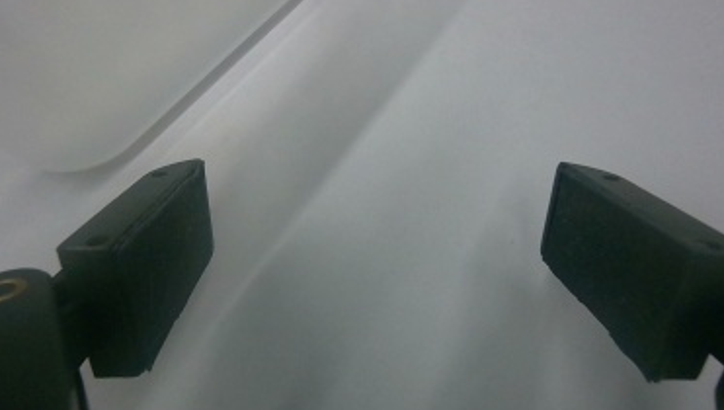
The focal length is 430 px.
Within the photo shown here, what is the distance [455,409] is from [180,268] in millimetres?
68

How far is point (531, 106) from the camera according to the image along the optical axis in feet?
0.459

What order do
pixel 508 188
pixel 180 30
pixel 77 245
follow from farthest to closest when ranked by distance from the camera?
pixel 180 30, pixel 508 188, pixel 77 245

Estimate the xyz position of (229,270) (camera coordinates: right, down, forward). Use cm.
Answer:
(-3.6, 1.8, 11.5)

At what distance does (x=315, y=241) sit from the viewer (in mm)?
119

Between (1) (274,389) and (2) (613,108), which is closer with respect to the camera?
(1) (274,389)

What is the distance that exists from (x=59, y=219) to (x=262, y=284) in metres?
0.068

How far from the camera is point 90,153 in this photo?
0.131m

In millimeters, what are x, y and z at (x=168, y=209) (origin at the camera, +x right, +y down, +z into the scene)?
(-38, 1, 81)

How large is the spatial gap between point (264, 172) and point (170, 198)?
0.049 meters

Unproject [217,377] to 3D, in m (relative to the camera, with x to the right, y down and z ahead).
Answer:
(-0.035, 0.042, 0.102)

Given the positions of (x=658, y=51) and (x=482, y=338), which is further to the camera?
(x=658, y=51)

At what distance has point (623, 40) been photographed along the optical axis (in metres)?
0.154

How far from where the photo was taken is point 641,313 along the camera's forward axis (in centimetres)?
7.3

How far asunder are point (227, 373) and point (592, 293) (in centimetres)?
8.3

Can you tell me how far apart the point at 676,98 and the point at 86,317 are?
6.78 inches

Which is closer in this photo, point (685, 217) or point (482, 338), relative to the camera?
point (685, 217)

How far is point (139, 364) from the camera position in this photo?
0.071m

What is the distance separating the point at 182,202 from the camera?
87 mm

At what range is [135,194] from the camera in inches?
3.25

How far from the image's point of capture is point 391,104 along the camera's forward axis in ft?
0.468

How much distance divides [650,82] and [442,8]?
3.08 inches

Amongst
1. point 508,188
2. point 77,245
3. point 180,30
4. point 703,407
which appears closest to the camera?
point 77,245
